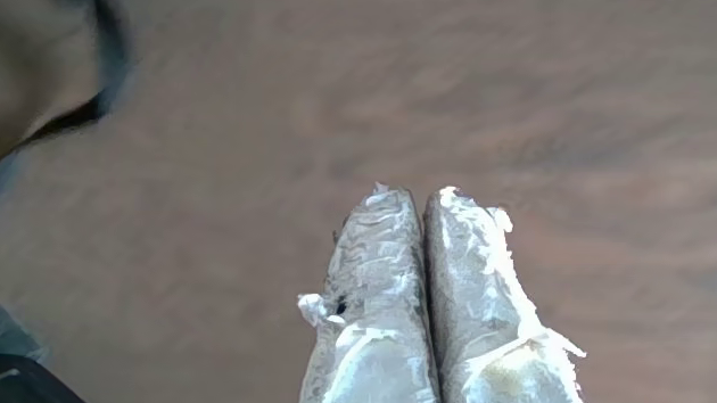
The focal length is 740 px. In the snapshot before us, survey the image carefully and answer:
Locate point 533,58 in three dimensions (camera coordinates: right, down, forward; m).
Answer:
(0.129, -0.104, 0.553)

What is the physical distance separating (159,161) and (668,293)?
40.4 cm

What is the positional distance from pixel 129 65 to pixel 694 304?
1.540 feet

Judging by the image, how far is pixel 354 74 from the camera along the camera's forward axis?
56.1 centimetres

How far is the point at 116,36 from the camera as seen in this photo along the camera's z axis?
1.714 ft

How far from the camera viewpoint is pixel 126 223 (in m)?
0.575

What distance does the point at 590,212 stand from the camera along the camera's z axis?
0.557 metres

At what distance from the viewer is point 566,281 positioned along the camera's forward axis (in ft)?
1.841

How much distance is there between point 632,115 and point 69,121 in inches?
16.67

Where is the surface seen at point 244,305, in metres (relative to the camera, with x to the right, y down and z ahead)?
(-0.090, 0.083, 0.574)

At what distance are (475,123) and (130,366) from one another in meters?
0.332

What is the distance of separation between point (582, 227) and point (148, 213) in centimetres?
33.4

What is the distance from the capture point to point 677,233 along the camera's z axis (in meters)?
0.555

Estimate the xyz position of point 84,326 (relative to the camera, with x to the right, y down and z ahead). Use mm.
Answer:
(-220, 101, 582)

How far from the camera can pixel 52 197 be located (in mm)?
577

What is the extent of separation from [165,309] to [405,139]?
23.1 centimetres

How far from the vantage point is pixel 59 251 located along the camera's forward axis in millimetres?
579

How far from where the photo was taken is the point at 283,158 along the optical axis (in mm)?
567
